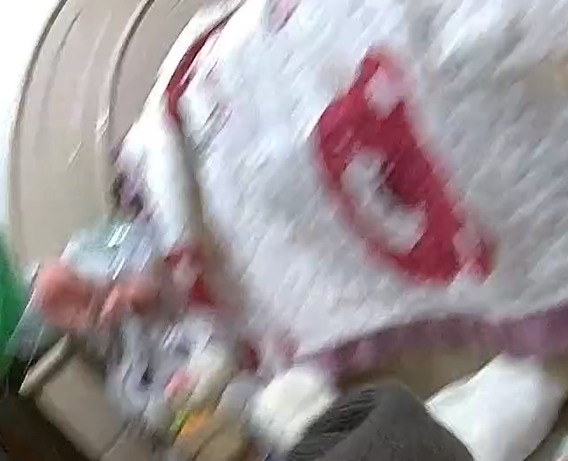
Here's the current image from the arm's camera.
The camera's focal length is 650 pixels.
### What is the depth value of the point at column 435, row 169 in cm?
59.4 cm

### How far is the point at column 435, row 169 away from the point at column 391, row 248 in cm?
12.6 cm

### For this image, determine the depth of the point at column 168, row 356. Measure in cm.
86.2 cm

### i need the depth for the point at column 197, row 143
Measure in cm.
85.4 cm

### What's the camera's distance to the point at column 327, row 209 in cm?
73.3 cm

